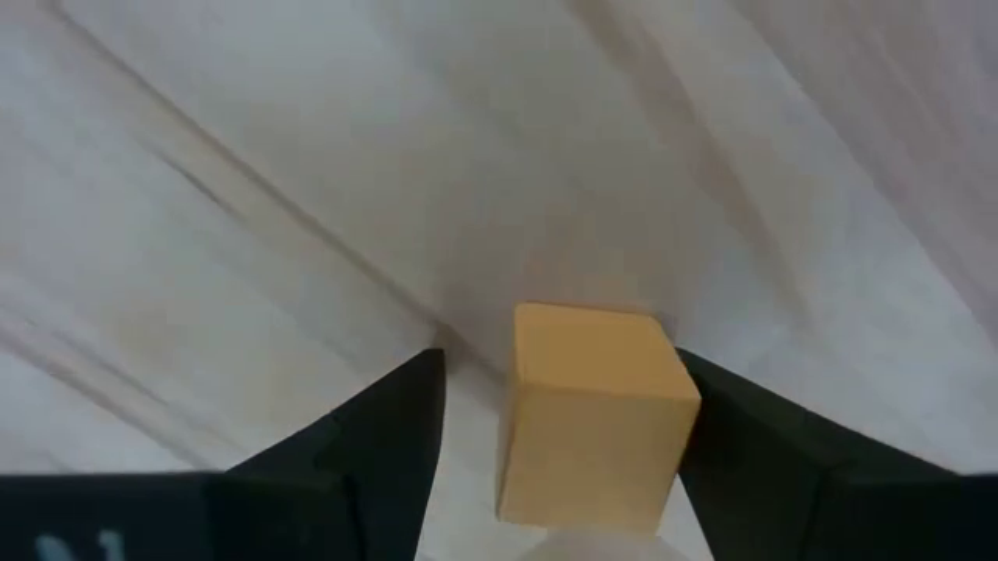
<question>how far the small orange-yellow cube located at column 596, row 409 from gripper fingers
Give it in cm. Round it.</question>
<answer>3 cm</answer>
